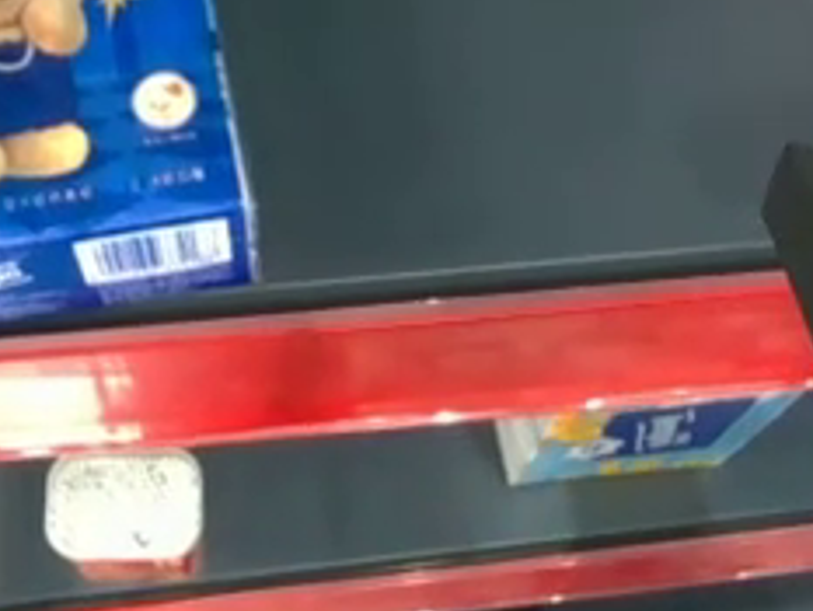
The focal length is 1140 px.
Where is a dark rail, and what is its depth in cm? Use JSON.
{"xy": [322, 563], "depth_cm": 68.3}
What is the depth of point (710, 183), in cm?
32.1
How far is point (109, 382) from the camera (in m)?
0.31
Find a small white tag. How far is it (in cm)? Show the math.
Location: (120, 508)
Opposite edges: (47, 506), (200, 506)
Size in the image = 200 - 47 = 153 px
Real size ≈ 8.2 cm
Distance from the camera = focal length · real size / size in the image = 1140 · 8.2 / 153 = 61.1 cm
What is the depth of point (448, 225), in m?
0.32
